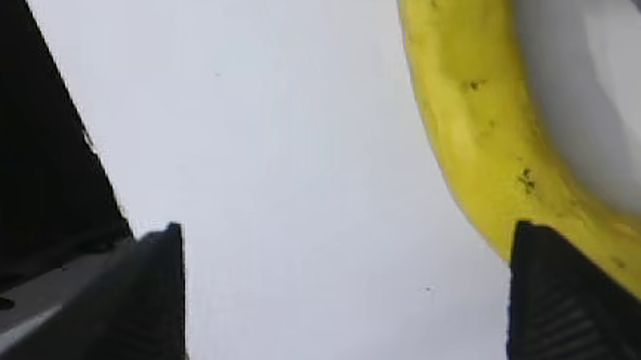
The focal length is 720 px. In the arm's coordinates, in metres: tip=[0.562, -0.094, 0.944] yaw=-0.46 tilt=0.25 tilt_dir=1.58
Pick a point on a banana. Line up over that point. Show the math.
Banana: at (465, 46)
Where the gripper would land: (379, 116)
Offset right in the picture ~ 0.026 m
Offset up in the picture ~ 0.029 m
Picture right, in the arm's axes = (cos(yaw), sin(yaw)) = (cos(-0.46), sin(-0.46)) = (0.896, -0.444)
Picture up, in the arm's axes = (-sin(yaw), cos(yaw)) = (0.444, 0.896)
Move = offset right * picture right + offset up * picture up = 0.026 * (0.896, -0.444) + 0.029 * (0.444, 0.896) = (0.036, 0.014) m
Target = tip + move = (0.562, -0.094) + (0.036, 0.014) = (0.598, -0.080) m
Length of the move = sqrt(0.036**2 + 0.014**2) = 0.039 m
Lined up before the move (within 0.02 m)? 0.039 >= 0.02, so no
